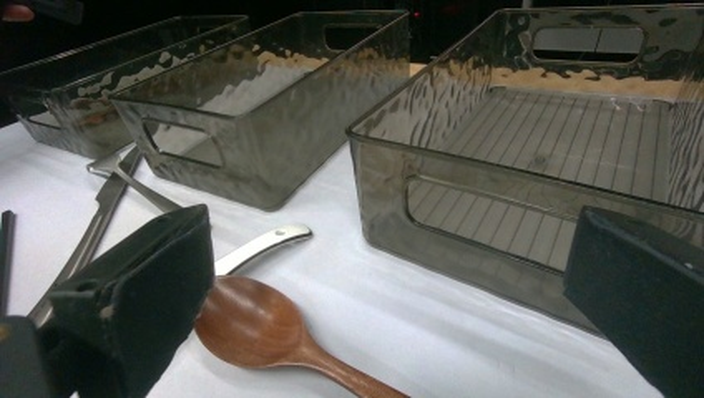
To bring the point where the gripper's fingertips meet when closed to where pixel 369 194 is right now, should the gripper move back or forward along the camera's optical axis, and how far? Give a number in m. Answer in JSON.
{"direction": "forward", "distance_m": 0.081}

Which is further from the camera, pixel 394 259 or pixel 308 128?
pixel 308 128

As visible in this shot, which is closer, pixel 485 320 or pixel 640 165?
pixel 485 320

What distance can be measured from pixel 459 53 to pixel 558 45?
1489mm

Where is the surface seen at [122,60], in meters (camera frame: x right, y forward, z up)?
(-0.317, 0.495, 0.191)

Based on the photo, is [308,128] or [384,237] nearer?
[384,237]

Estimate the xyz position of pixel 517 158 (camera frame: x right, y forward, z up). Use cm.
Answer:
(12.5, 27.2, 3.0)

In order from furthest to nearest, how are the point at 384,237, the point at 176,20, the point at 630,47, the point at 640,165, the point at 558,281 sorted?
the point at 630,47 > the point at 176,20 > the point at 640,165 > the point at 384,237 > the point at 558,281

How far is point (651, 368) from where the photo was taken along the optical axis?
0.07m

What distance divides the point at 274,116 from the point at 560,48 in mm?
1617

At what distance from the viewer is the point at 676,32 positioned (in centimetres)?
27.6

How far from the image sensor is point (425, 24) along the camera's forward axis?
1.92m

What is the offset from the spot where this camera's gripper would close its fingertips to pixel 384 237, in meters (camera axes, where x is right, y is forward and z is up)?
(0.010, 0.096, -0.016)

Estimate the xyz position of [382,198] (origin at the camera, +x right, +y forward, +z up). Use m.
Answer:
(0.016, 0.189, 0.000)

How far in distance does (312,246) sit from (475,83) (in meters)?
0.22

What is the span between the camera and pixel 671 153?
9.78 inches

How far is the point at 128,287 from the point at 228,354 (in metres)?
0.12

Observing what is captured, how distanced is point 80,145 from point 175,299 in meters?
0.39

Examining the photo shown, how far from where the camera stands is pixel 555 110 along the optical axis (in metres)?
0.32

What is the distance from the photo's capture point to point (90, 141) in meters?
0.35

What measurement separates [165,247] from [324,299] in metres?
0.14

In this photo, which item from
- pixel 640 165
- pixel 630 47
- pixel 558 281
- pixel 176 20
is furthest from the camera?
pixel 630 47

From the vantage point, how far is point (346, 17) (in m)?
0.42

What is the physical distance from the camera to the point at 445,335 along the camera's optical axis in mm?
171

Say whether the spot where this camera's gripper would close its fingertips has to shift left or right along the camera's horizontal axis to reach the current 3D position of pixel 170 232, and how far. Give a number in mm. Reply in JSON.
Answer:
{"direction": "left", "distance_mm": 45}

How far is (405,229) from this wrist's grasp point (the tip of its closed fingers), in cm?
8.3

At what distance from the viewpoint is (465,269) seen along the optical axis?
0.18 meters
